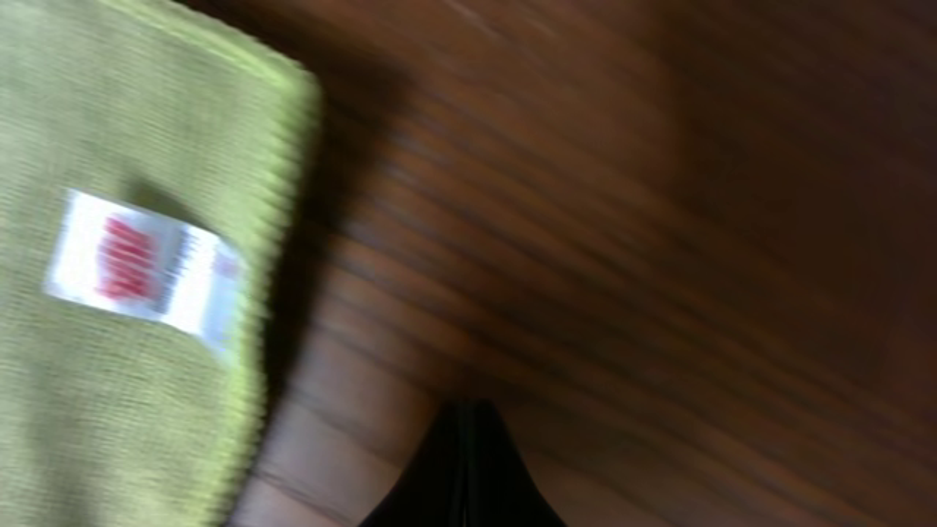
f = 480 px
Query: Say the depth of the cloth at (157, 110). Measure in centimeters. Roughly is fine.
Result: Roughly 9 centimeters.
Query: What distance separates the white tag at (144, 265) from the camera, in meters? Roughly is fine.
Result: About 0.09 meters.
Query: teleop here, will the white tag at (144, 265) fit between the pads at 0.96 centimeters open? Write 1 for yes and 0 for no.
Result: 0
